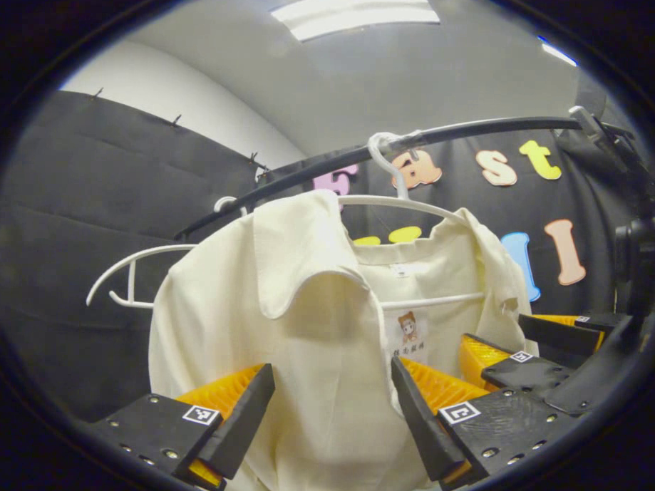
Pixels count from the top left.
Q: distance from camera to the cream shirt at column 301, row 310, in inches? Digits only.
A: 5.0
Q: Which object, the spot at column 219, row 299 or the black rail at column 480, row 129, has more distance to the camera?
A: black rail at column 480, row 129
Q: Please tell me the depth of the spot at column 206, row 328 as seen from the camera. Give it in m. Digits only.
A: 0.115
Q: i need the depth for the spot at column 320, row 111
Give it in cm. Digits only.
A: 205.2
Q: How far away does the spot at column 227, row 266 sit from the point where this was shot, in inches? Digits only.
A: 5.6
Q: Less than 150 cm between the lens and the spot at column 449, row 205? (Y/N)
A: Y
